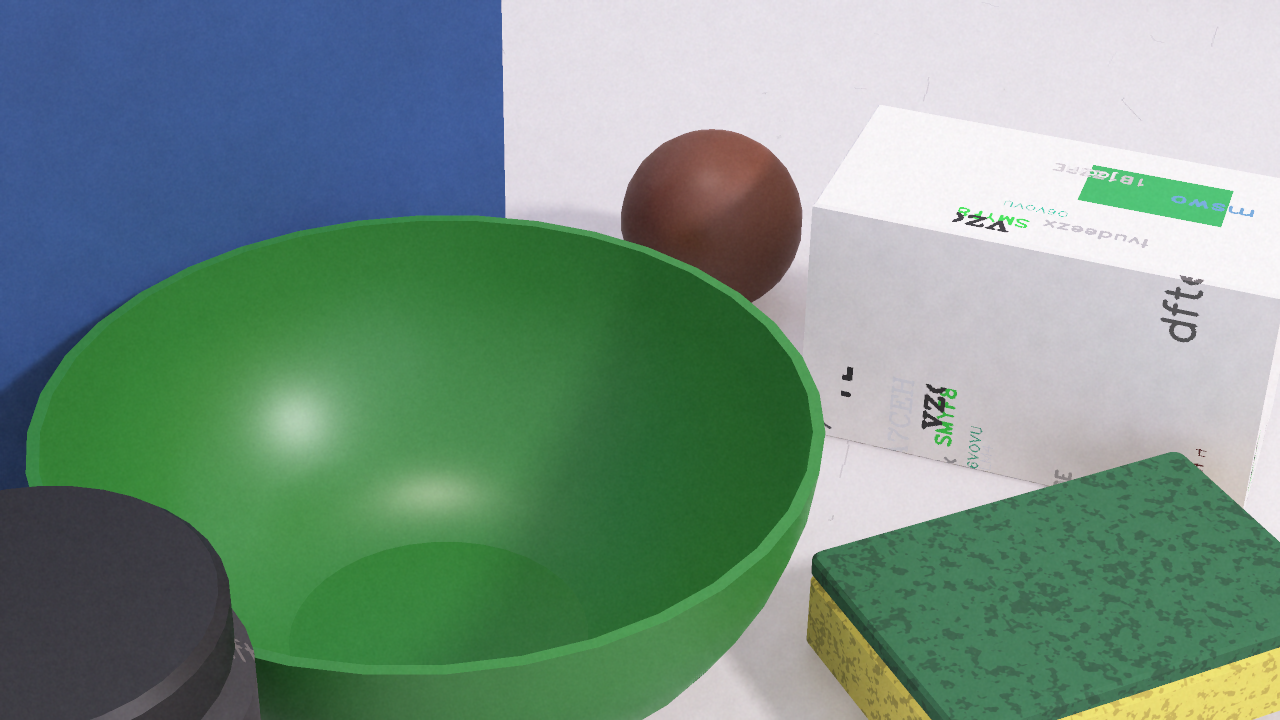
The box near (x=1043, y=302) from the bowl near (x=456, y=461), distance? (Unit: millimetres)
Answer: Somewhere around 166 mm.
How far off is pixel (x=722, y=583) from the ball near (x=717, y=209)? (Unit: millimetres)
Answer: They're about 214 mm apart.
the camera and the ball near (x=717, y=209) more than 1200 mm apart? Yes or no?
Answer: no
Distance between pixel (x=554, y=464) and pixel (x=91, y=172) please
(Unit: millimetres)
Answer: Around 148 mm, point to point.
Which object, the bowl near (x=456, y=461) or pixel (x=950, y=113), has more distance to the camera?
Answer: Farther: pixel (x=950, y=113)
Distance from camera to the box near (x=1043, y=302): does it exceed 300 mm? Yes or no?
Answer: yes
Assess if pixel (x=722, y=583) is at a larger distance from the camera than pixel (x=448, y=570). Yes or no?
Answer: no
